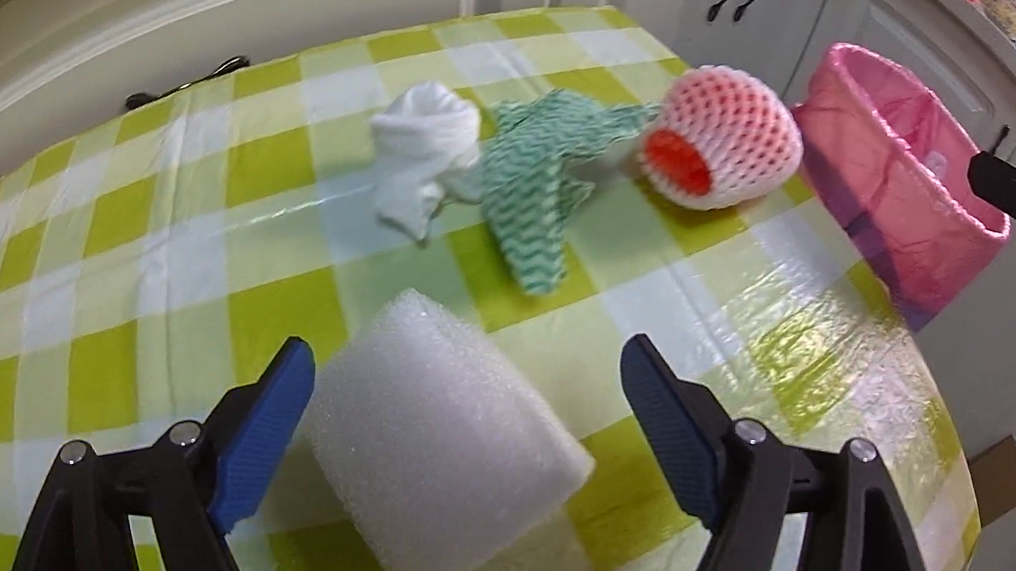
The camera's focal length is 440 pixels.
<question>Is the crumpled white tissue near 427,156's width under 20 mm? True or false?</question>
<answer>False</answer>
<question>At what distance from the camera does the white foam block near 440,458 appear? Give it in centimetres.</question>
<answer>Somewhere near 12.6 cm.</answer>
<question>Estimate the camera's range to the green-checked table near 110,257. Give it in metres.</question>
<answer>Its depth is about 0.204 m.</answer>
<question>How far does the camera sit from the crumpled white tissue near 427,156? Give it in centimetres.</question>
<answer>It's 19.4 cm away.</answer>
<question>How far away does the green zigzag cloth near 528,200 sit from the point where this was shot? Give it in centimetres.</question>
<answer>I'd say 16.9 cm.</answer>
